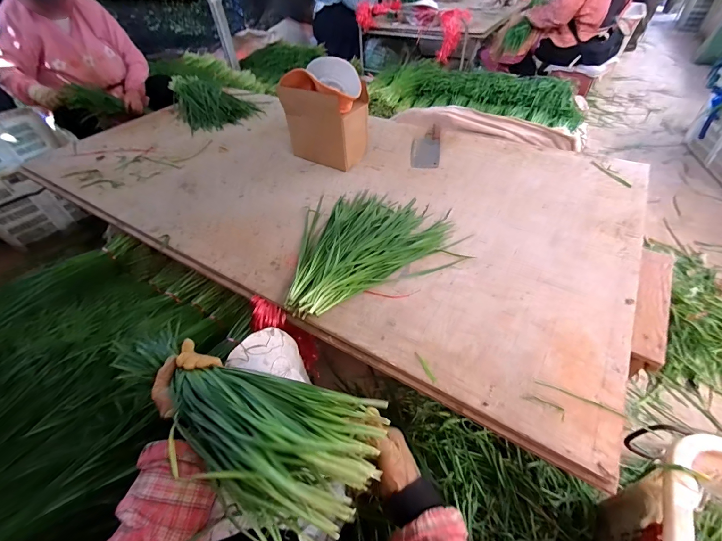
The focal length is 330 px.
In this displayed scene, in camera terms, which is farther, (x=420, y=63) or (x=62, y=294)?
(x=420, y=63)

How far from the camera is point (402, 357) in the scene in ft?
1.881

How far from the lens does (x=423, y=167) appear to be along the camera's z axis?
3.298 feet

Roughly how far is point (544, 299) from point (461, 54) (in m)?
1.961

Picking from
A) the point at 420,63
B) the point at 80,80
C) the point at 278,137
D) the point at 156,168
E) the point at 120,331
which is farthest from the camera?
the point at 420,63

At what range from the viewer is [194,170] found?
1056mm

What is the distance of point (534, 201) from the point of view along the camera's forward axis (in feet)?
2.806

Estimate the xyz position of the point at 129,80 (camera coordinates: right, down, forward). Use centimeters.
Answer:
(-106.4, -87.2, 152.9)

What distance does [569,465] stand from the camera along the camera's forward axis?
0.460 m

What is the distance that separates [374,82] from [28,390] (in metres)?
1.864

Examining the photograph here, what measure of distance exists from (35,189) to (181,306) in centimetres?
91.8

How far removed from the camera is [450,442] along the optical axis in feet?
2.436

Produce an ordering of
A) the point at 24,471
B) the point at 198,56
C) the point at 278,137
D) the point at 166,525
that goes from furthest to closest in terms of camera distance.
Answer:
the point at 198,56
the point at 278,137
the point at 24,471
the point at 166,525

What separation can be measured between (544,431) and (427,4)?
235.5 cm

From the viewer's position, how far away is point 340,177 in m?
1.000

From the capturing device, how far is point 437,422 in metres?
0.822

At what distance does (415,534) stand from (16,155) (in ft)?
7.306

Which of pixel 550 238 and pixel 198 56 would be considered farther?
pixel 198 56

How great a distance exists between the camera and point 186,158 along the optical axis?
1.120 metres

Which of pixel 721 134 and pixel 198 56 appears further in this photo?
pixel 198 56

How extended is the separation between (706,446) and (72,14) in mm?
2317

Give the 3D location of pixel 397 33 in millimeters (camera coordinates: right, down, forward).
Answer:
(242, -1562, 2195)

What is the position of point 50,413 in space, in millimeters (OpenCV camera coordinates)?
(-548, 252, 586)
